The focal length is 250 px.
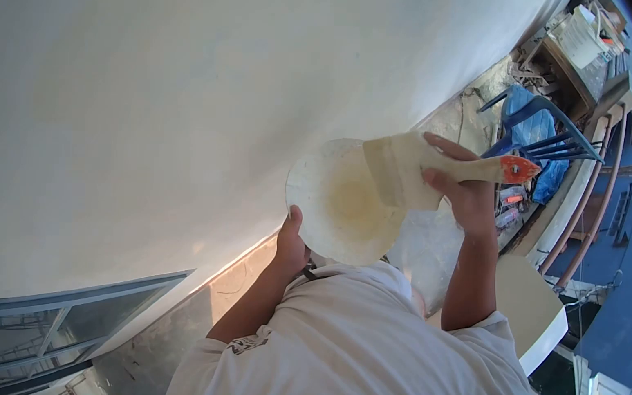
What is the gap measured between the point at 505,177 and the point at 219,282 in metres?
1.548

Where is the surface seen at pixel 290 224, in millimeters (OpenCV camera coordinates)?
(-41, 43, 406)

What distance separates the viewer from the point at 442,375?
0.161 meters

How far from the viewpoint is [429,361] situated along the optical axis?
0.180 metres

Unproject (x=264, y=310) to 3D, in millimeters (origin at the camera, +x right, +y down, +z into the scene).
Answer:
(-81, 180, 368)

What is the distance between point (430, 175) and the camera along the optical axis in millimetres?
259

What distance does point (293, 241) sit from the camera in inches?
15.77

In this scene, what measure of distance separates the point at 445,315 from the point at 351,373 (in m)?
0.238

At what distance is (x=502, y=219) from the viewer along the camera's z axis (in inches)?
44.76

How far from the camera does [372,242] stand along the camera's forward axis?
1.433ft

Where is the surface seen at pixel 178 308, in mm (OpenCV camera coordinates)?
(-910, 747, 1384)

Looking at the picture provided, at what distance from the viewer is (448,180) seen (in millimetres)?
250

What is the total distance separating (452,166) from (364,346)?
8.14 inches

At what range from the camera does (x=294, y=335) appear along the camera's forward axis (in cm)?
25.6

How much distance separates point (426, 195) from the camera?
28.4cm
